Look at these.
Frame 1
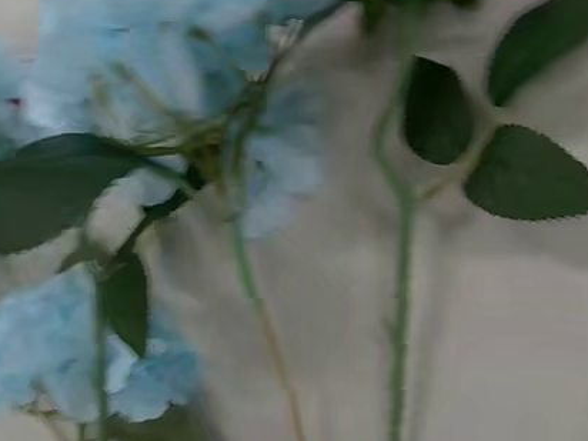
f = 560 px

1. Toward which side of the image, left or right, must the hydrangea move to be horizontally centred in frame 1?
right
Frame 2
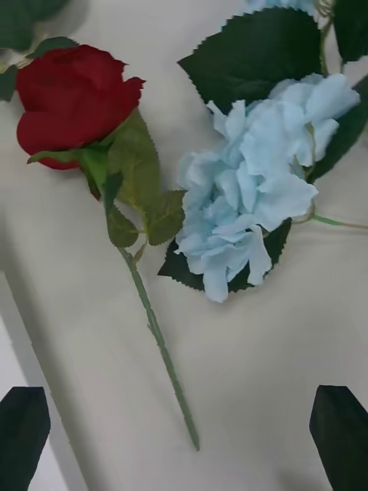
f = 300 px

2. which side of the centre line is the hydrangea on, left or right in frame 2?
right
